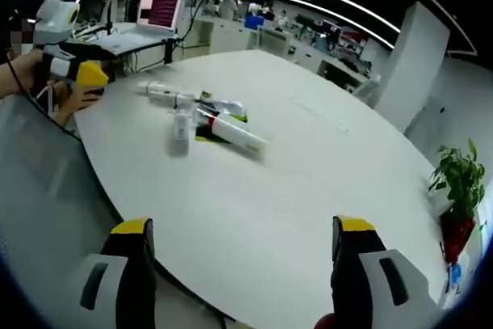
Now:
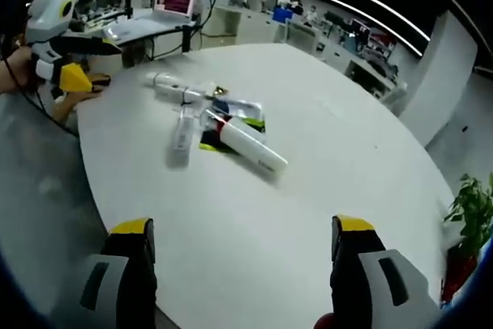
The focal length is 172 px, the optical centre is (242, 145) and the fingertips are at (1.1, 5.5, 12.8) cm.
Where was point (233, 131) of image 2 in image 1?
[222, 124]
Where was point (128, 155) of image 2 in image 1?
[133, 150]
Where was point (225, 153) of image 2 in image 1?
[216, 142]
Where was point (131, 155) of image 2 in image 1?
[135, 150]
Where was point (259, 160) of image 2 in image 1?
[246, 144]
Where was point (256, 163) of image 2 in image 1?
[244, 147]
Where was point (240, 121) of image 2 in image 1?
[226, 116]
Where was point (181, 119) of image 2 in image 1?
[178, 117]
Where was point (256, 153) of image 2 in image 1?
[242, 139]
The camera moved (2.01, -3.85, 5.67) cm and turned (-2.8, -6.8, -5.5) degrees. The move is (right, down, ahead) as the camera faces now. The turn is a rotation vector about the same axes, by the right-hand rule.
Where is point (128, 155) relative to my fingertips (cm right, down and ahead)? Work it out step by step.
Match in image 1: (133, 150)
Lens distortion: significant, but it mostly cancels in the depth
Without the rotation = (133, 150) rotated by (2.8, 6.8, 5.5) degrees = (160, 133)
Disparity in x = 160 - 128 = 32 px
Pixels from centre = 160 - 242 = -82 px
Depth = (focal length * move right - pixels from centre * move ahead) / disparity = (172 * 2.01 - (-82) * 5.67) / 32 = (345.72 - (-464.94)) / 32 = 810.66 / 32 = 25.3 cm
Right of the camera ~ -19.9 cm
Down from the camera ~ 1.8 cm
Offset = (right, down, depth) - fingertips = (-19.9, 1.8, 25.3) - (1.1, 5.5, 12.8) = (-21.0, -3.7, 12.5) cm
Between the fingers? no
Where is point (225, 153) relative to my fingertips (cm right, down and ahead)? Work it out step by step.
Match in image 1: (216, 142)
Lens distortion: small
Without the rotation = (216, 142) rotated by (2.8, 6.8, 5.5) degrees = (237, 132)
Disparity in y = 132 - 153 = -21 px
Pixels from centre = 132 - 145 = -13 px
Depth = (focal length * move down - pixels from centre * move ahead) / disparity = (172 * (-3.85) - (-13) * 5.67) / (-21) = (-662.2 - (-73.71)) / (-21) = -588.49 / (-21) = 28.0 cm
Right of the camera = (x - centre x) * depth / focal length = (225 - 242) * 28.0 / 172 = -2.8 cm
Down from the camera = (y - centre y) * depth / focal length = (153 - 145) * 28.0 / 172 = 1.3 cm
Offset = (right, down, depth) - fingertips = (-2.8, 1.3, 28.0) - (1.1, 5.5, 12.8) = (-3.9, -4.2, 15.2) cm
Between the fingers? no
